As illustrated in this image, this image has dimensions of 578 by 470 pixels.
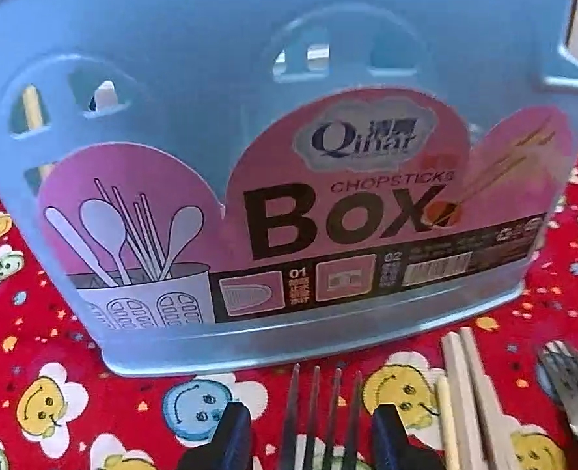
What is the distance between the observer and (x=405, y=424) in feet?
0.40

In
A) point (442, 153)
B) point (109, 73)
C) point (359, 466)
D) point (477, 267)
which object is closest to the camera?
point (109, 73)

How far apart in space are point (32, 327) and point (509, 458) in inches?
8.41

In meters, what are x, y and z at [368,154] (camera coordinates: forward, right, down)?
(0.088, 0.017, -0.018)

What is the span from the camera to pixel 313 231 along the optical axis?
10.6cm

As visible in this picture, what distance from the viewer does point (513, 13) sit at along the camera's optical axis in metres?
0.07

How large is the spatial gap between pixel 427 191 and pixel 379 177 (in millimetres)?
17

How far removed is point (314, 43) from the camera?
7.3 centimetres

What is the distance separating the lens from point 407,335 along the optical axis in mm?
148

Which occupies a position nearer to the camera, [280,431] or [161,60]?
[161,60]

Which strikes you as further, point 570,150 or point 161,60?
point 570,150

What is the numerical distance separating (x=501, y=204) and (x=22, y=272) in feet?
0.78

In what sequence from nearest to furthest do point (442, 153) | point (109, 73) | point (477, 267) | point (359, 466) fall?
point (109, 73) → point (442, 153) → point (359, 466) → point (477, 267)

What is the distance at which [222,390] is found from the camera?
137mm

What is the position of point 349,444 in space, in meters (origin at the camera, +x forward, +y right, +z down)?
(0.119, 0.020, 0.069)

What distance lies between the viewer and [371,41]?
0.07m

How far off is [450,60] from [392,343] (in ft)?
0.35

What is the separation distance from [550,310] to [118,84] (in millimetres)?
184

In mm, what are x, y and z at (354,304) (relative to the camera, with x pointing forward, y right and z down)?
(132, 22, 23)

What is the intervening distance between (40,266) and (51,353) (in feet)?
0.22

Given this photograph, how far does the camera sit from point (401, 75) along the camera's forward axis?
80 millimetres

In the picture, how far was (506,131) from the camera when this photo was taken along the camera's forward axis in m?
0.10

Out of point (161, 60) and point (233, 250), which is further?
point (233, 250)
